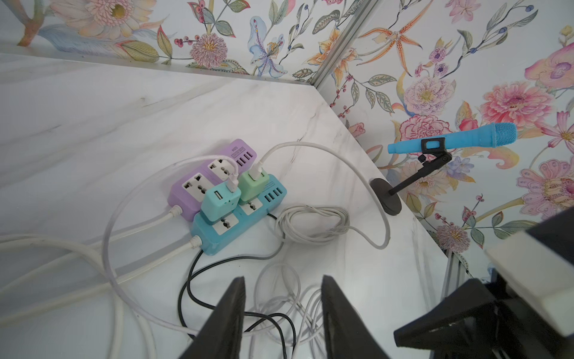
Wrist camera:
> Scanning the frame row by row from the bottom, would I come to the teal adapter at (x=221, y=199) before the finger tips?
no
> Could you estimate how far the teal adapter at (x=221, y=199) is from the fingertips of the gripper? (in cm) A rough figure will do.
16
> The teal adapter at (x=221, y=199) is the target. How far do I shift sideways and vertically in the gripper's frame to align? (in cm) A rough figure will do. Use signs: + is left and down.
(+7, +4)
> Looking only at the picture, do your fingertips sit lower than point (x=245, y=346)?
no
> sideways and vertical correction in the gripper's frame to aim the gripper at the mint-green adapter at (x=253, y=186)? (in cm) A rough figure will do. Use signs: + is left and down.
(+4, +5)
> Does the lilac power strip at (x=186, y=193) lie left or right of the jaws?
left
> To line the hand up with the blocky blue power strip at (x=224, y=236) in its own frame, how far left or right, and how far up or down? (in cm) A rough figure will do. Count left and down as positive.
(+8, +9)
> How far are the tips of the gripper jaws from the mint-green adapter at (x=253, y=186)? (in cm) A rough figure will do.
18
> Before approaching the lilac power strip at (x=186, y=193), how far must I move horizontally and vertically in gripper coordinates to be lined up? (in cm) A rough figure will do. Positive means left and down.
(+13, +5)
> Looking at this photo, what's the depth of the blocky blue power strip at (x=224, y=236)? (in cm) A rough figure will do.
26
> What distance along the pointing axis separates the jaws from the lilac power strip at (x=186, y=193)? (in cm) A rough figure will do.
17
